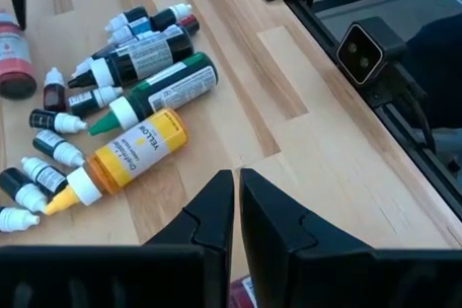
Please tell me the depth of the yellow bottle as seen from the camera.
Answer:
243 mm
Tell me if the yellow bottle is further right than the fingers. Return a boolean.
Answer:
false
